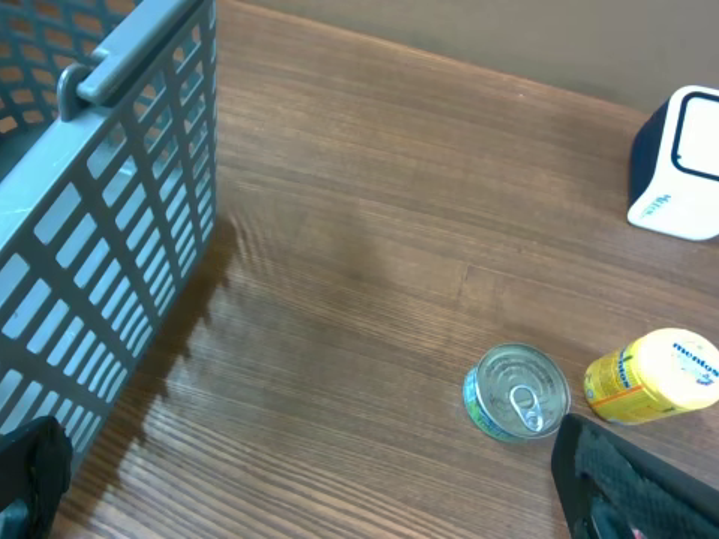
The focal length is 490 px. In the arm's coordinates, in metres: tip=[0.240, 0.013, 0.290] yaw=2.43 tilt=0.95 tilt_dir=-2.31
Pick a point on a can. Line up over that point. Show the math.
Can: at (516, 391)
Where the gripper would land: (289, 506)
Error right in the image ~ 0.175 m
Error up in the image ~ 0.082 m
Image right, in the arm's axes = (cos(yaw), sin(yaw)) = (cos(2.43), sin(2.43)) = (-0.757, 0.653)
Image up, in the arm's axes = (-sin(yaw), cos(yaw)) = (-0.653, -0.757)
Move = error right * image right + error up * image up = 0.175 * (-0.757, 0.653) + 0.082 * (-0.653, -0.757) = (-0.186, 0.052) m
New position = tip + move = (0.240, 0.013) + (-0.186, 0.052) = (0.054, 0.065) m
Distance to move = sqrt((-0.186)**2 + 0.052**2) = 0.193 m
Lined up before the move (within 0.02 m)? 0.193 >= 0.02, so no
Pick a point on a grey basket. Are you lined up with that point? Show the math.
Grey basket: at (23, 222)
Where the gripper would land: (289, 506)
Error right in the image ~ -0.090 m
Error up in the image ~ 0.069 m
Image right, in the arm's axes = (cos(yaw), sin(yaw)) = (cos(2.43), sin(2.43)) = (-0.757, 0.653)
Image up, in the arm's axes = (-sin(yaw), cos(yaw)) = (-0.653, -0.757)
Move = error right * image right + error up * image up = -0.090 * (-0.757, 0.653) + 0.069 * (-0.653, -0.757) = (0.023, -0.111) m
New position = tip + move = (0.240, 0.013) + (0.023, -0.111) = (0.263, -0.098) m
Distance to move = sqrt(0.023**2 + (-0.111)**2) = 0.113 m
Lined up (within 0.02 m)? 0.113 >= 0.02, so no
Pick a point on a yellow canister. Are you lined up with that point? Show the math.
Yellow canister: at (659, 379)
Where the gripper would land: (289, 506)
Error right in the image ~ 0.251 m
Error up in the image ~ 0.078 m
Image right, in the arm's axes = (cos(yaw), sin(yaw)) = (cos(2.43), sin(2.43)) = (-0.757, 0.653)
Image up, in the arm's axes = (-sin(yaw), cos(yaw)) = (-0.653, -0.757)
Move = error right * image right + error up * image up = 0.251 * (-0.757, 0.653) + 0.078 * (-0.653, -0.757) = (-0.241, 0.105) m
New position = tip + move = (0.240, 0.013) + (-0.241, 0.105) = (-0.001, 0.118) m
Distance to move = sqrt((-0.241)**2 + 0.105**2) = 0.263 m
Lined up (within 0.02 m)? 0.263 >= 0.02, so no
